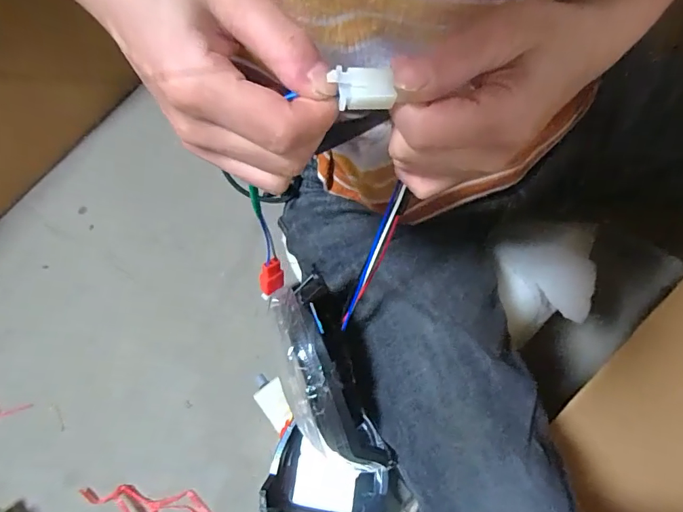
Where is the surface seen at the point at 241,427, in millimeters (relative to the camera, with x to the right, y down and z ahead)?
(-172, 299, 749)

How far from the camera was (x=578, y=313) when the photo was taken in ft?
1.523

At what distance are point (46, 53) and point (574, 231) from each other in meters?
1.131

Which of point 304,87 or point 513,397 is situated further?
point 513,397

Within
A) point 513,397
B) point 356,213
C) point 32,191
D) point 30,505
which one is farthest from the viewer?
point 32,191

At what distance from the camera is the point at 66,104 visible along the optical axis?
1094 mm

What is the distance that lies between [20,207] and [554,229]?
108.2 centimetres

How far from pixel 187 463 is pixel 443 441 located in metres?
0.559

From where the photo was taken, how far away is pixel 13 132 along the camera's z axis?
0.994 meters

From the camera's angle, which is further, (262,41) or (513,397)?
(513,397)

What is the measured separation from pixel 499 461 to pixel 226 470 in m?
0.566

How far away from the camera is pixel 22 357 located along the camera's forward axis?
82.7cm

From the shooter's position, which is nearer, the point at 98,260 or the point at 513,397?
the point at 513,397

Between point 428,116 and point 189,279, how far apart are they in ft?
2.562

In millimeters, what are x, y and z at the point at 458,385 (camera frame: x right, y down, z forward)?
(80, 90, 298)

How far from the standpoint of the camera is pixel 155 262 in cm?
90.7

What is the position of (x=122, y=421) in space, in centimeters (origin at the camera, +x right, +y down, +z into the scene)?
(-37.1, 28.3, 73.7)

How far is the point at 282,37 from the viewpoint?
0.163 metres

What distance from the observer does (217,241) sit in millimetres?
900

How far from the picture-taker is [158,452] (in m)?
0.692

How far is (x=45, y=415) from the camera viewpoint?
757 mm

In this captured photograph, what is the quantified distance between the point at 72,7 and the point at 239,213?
0.639 metres

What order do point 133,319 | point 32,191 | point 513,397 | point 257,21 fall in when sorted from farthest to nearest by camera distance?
point 32,191
point 133,319
point 513,397
point 257,21
